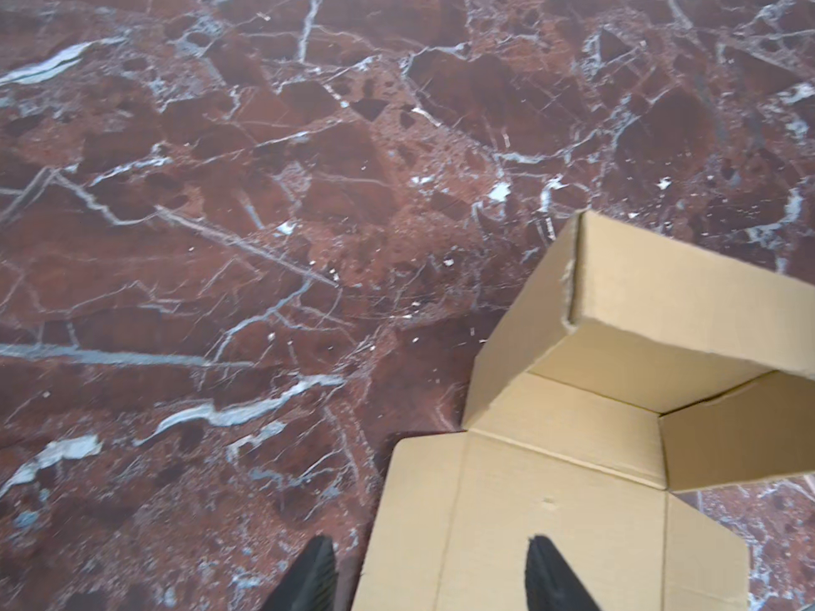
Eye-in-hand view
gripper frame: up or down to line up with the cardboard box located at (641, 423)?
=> down
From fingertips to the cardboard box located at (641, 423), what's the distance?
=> about 25.9 centimetres
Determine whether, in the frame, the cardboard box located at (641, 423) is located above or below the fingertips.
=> above
